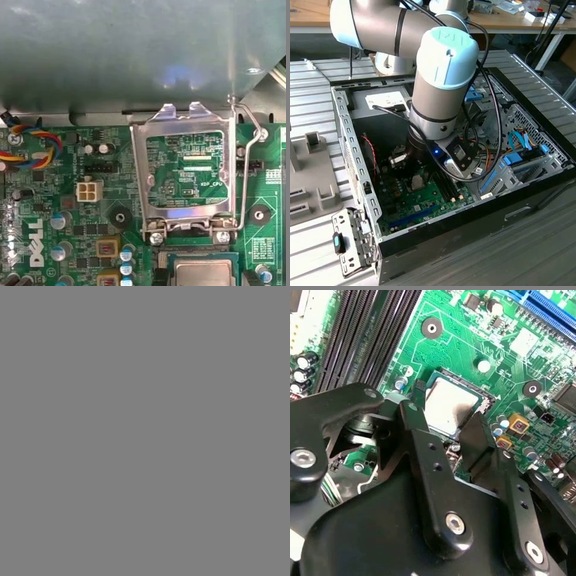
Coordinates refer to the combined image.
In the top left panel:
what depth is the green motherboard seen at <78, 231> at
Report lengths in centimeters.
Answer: 16 cm
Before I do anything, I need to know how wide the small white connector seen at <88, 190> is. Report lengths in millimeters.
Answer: 13 mm
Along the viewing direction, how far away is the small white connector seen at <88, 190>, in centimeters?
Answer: 15 cm
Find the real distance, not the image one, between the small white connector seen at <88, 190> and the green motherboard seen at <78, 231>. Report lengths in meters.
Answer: 0.03 m
